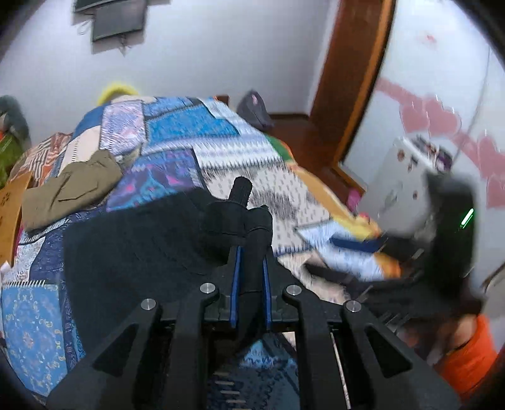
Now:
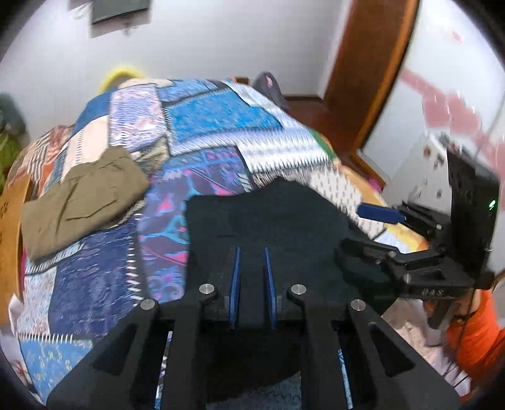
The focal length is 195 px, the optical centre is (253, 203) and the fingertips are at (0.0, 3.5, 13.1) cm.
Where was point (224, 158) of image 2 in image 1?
[180, 157]
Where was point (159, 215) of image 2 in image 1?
[123, 195]
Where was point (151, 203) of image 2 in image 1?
[119, 187]
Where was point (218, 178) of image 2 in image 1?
[172, 172]
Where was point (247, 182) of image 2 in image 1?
[196, 175]
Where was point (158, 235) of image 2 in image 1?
[119, 208]
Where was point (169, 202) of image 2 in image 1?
[132, 186]
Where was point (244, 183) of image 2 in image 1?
[193, 176]
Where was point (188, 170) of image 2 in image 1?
[150, 165]
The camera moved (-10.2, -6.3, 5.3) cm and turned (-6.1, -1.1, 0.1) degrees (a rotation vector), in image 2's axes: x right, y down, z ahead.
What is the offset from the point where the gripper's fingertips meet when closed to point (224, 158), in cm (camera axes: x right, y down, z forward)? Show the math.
Match in image 1: (180, 157)
Lens distortion: too large to triangulate
Depth ≈ 33.5 cm
Right of the camera ≈ -5.1 cm
Down from the camera ≈ -7.9 cm
From the fingertips = (right, down, depth) − fingertips = (-5.1, -7.9, 33.5) − (0.0, 3.5, 13.1) = (-5.1, -11.4, 20.4) cm
Would closing now pinch that exact spot? no
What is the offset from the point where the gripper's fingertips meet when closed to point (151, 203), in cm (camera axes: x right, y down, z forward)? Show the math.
Match in image 1: (119, 187)
Lens distortion: too large to triangulate
Depth ≈ 25.6 cm
Right of the camera ≈ -15.0 cm
Down from the camera ≈ 0.0 cm
From the fingertips = (right, down, depth) − fingertips = (-15.0, 0.0, 25.6) − (0.0, 3.5, 13.1) = (-15.0, -3.5, 12.5) cm
Would closing now pinch that exact spot? no
